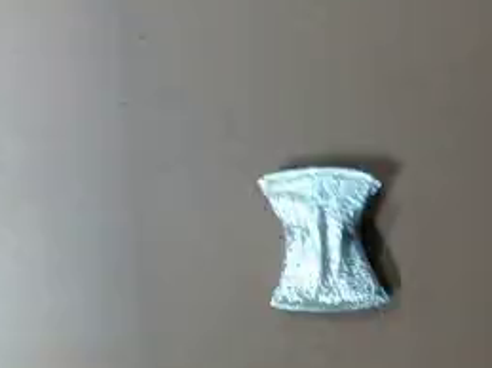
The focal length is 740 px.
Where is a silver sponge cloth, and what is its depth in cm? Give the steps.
Location: (323, 238)
Opposite edges: (317, 168), (330, 312)
Apparent size = sqrt((330 - 317)^2 + (312 - 168)^2) = 145 px
Actual size: about 12.0 cm
Distance = focal length * actual size / apparent size = 740 * 12.0 / 145 = 61.2 cm
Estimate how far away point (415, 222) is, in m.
0.589
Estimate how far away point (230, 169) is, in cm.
59.0
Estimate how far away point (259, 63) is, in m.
0.577
